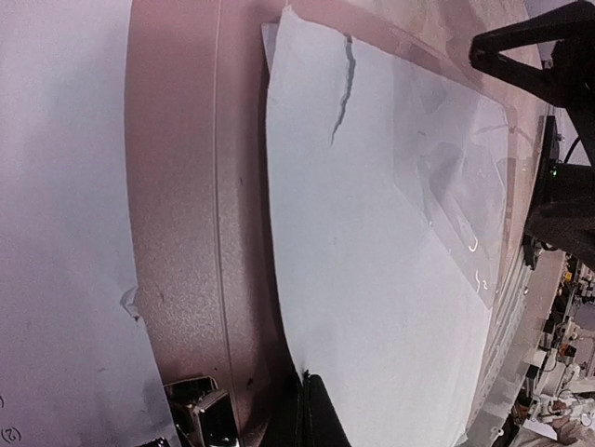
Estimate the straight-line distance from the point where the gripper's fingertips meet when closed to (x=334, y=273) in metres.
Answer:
0.037

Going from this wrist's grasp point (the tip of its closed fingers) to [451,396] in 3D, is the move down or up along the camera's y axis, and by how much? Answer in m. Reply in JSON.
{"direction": "down", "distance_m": 0.076}

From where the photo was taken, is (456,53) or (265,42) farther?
(456,53)

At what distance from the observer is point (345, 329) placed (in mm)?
106

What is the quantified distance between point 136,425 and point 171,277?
3.8 cm

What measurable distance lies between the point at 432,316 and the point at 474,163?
0.085 metres

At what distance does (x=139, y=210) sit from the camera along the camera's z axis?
61 mm

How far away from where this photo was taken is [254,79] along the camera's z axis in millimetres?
73

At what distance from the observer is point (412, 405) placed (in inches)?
6.26

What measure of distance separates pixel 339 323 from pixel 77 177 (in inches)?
3.39

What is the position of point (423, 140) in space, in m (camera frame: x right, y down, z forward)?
(0.050, -0.034, 0.123)

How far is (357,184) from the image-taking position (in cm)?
10.0

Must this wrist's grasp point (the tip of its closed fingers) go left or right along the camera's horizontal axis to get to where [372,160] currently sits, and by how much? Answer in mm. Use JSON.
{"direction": "right", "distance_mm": 23}

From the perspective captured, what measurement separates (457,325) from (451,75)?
14.2 centimetres

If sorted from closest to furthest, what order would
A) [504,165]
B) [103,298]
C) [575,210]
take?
[103,298]
[575,210]
[504,165]

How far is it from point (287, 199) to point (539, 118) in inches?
14.59

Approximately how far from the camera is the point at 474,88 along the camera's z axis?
0.509ft

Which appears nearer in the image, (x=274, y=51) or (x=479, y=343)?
(x=274, y=51)

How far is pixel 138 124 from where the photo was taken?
58 millimetres

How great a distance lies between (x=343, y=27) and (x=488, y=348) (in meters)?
0.283

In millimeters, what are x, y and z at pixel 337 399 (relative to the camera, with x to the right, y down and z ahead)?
(15, 65, 111)

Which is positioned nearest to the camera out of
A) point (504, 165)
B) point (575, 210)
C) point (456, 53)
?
point (575, 210)

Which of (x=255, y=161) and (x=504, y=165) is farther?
(x=504, y=165)

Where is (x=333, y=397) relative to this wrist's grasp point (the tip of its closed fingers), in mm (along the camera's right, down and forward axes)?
(11, 12, 15)

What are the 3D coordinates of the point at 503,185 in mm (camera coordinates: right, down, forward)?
(148, -28, 205)

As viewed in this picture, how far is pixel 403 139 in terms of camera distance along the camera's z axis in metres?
0.113

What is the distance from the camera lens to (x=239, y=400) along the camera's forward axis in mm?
82
